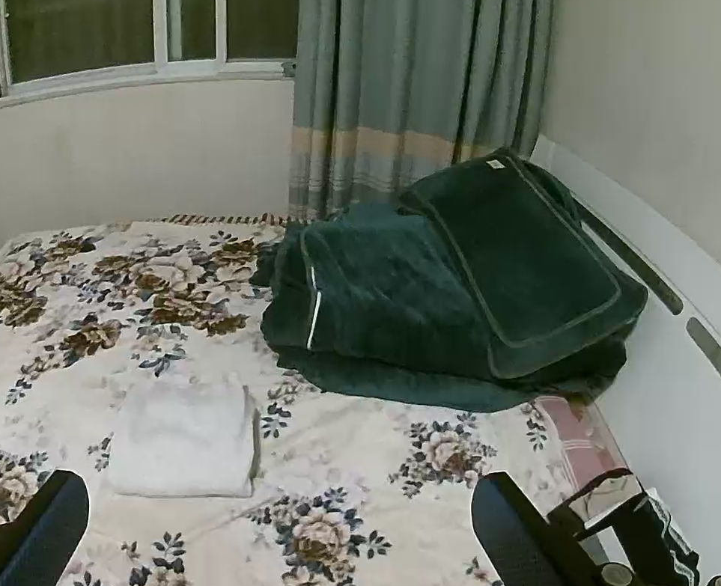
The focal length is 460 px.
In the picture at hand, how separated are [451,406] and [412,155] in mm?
1010

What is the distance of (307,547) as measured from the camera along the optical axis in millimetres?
644

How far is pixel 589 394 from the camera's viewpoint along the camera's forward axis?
3.344ft

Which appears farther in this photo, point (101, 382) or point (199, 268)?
point (199, 268)

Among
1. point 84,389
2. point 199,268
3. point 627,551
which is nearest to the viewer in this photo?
point 627,551

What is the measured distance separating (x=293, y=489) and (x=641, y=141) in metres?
1.148

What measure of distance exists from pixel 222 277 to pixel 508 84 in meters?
1.164

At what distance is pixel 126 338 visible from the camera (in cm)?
96.5

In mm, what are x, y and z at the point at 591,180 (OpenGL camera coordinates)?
(693, 339, -1219)

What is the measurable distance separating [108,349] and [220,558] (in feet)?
1.857

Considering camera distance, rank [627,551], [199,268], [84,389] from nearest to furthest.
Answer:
[627,551], [84,389], [199,268]

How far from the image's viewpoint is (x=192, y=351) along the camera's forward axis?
3.163 feet

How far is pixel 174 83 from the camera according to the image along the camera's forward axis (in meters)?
1.438

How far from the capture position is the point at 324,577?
1.985 ft

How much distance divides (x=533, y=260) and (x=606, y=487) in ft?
1.641

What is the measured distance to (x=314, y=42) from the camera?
1328 mm

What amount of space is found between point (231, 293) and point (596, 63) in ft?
4.192

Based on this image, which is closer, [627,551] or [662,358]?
[627,551]

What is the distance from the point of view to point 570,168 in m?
1.335

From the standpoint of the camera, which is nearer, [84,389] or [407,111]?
[84,389]

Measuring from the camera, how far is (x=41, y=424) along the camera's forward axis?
0.720m

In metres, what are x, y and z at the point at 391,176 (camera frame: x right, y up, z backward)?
(0.122, 0.425, -1.649)

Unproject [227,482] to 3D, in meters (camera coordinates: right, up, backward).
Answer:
(-0.214, -0.312, -0.692)
